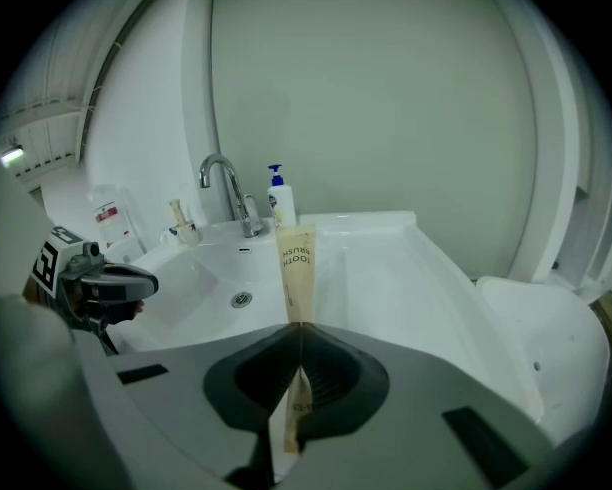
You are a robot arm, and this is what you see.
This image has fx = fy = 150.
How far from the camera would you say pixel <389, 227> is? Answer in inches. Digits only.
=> 16.1
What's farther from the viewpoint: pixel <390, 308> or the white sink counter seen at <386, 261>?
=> white sink counter seen at <386, 261>
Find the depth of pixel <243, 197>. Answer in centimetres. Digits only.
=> 43.3
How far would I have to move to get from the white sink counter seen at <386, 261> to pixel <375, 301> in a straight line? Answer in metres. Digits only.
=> 0.116
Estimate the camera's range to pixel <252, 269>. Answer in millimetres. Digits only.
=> 462
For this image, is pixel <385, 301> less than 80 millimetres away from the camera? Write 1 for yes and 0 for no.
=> 0
